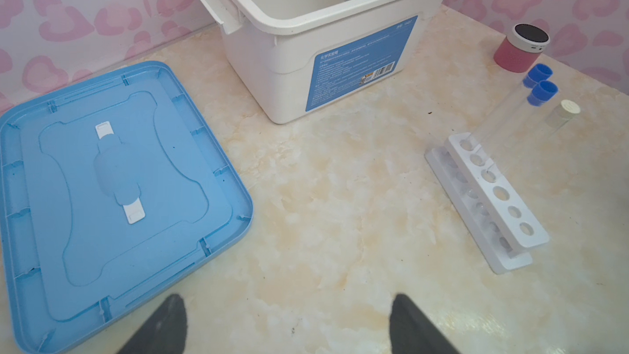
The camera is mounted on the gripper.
Does the left half of the photo contain more or less of the blue lid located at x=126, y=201 than the right half?
more

To centre the blue lid in a zoomed-in view, which direction should the view window pan, left or right?
left

